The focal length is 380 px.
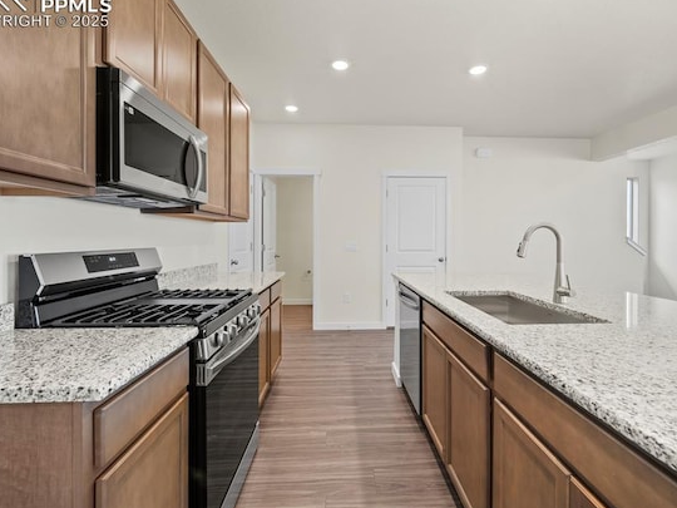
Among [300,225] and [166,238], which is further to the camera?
[300,225]

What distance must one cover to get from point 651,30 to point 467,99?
1.66 m

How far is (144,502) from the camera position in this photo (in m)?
1.02

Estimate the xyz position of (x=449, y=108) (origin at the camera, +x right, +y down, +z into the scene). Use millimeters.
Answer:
(1279, -1671, 4341)

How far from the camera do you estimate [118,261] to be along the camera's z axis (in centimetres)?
191

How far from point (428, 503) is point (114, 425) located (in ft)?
4.70

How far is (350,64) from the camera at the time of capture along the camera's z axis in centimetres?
326

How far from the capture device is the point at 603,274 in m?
5.77

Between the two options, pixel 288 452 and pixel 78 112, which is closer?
pixel 78 112

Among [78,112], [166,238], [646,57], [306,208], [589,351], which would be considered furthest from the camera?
[306,208]

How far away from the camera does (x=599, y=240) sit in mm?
5732

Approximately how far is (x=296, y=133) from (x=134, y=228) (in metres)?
3.28

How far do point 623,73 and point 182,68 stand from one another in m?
3.73

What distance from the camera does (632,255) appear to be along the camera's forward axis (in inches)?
228

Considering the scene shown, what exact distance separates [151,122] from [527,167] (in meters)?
5.56

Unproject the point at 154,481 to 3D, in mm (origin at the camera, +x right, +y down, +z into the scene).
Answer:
(-496, 615, 1072)

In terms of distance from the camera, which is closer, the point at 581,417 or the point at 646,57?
the point at 581,417

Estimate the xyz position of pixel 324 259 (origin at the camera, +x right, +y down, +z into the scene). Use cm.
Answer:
(-18, 6, 509)

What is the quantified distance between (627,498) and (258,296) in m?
1.94

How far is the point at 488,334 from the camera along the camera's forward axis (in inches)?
47.5

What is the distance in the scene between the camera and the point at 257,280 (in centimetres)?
283

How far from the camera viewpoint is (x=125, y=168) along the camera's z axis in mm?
1323

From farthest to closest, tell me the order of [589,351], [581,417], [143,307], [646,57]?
[646,57], [143,307], [589,351], [581,417]
